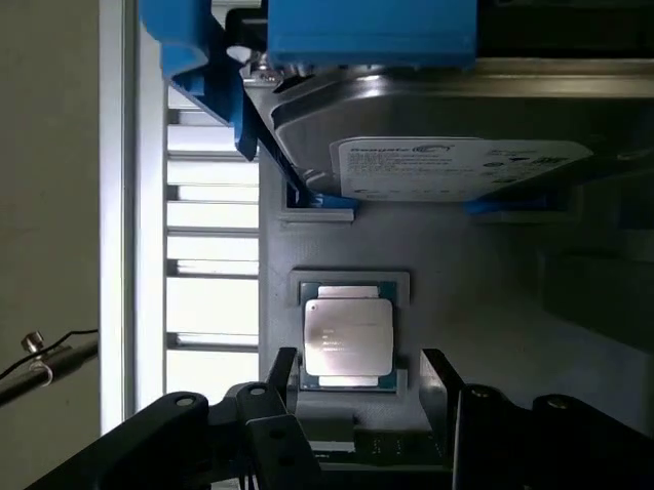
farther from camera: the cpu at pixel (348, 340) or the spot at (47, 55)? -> I'd go with the spot at (47, 55).
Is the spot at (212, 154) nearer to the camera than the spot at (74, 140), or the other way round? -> The spot at (212, 154), by the look of it.
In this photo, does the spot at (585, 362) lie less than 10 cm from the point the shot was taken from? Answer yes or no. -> No
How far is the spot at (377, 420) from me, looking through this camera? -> About 20.7 cm.
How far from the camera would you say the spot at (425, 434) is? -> 20.5 cm or so.
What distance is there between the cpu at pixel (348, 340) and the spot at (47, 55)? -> Straight line: 127.6 cm.
